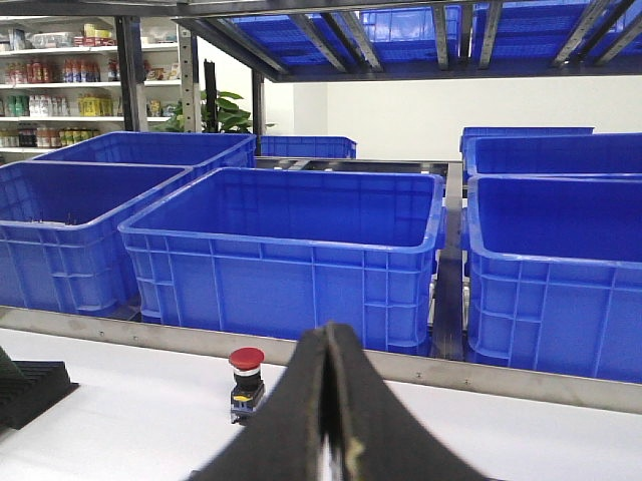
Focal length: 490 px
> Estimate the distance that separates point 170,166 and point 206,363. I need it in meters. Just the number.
0.456
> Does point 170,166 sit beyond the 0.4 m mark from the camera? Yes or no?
yes
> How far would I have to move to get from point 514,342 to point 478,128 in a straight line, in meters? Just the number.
1.198
